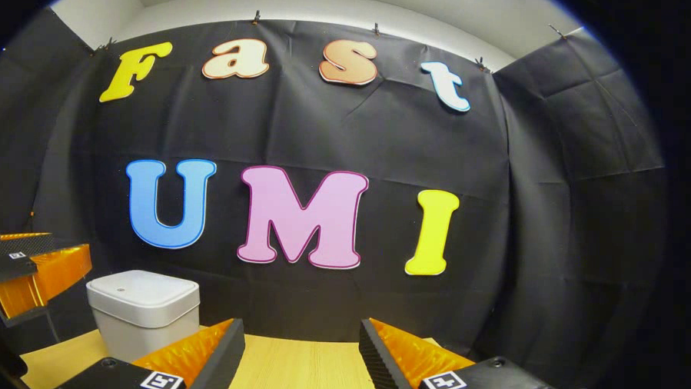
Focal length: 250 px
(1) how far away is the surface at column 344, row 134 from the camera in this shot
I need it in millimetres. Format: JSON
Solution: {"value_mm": 729}
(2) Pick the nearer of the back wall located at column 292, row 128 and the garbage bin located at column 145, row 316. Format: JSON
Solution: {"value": "garbage bin"}
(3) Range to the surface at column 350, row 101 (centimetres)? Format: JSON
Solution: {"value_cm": 76.7}
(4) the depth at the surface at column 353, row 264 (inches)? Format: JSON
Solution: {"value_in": 26.8}
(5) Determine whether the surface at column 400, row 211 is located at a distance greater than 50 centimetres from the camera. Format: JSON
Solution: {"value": true}
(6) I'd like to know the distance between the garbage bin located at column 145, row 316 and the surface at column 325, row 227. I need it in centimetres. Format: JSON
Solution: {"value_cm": 50.8}
